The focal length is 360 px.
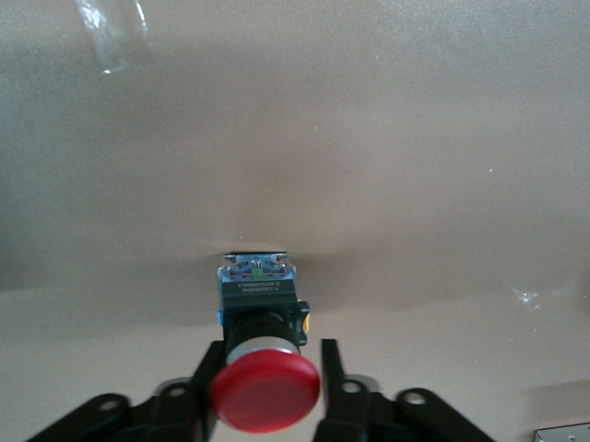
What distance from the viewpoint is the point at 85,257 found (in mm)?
179

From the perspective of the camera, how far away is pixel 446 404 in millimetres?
105

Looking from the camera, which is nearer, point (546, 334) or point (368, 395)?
point (368, 395)

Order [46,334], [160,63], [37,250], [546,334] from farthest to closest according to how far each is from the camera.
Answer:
[546,334], [46,334], [37,250], [160,63]

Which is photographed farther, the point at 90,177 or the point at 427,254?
the point at 427,254

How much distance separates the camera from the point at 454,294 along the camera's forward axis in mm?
204

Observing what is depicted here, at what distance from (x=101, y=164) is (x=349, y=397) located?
0.460ft

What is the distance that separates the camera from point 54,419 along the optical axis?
230 mm

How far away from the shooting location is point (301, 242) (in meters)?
0.183

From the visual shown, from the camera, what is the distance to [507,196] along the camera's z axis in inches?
7.02

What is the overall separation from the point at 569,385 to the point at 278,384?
0.778 feet

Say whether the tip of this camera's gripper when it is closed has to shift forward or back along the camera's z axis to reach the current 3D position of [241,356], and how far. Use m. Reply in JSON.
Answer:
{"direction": "back", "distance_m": 0.039}

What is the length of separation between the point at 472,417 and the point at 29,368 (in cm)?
29.3

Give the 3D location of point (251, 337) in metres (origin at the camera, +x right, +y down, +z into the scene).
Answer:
(-0.017, 0.042, 0.132)

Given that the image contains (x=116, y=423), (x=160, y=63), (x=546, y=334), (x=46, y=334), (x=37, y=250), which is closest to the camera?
(x=116, y=423)

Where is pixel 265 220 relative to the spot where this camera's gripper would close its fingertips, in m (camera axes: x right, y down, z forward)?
(-0.005, -0.064, 0.012)

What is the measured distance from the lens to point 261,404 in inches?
4.86

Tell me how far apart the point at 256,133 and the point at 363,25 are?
0.200 feet

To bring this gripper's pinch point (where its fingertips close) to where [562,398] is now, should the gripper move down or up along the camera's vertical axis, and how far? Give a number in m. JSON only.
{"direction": "down", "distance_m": 0.061}

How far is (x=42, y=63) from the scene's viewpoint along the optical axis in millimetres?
140

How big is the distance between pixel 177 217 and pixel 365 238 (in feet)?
0.309

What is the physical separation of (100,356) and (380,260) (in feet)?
0.565

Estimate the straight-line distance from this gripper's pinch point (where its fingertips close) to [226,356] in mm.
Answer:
38

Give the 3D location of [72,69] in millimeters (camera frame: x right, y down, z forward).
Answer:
(-90, -62, 142)

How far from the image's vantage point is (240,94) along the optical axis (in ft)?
0.490

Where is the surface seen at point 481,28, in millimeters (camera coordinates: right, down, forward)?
(75, -80, 144)

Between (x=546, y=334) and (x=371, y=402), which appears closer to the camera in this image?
(x=371, y=402)
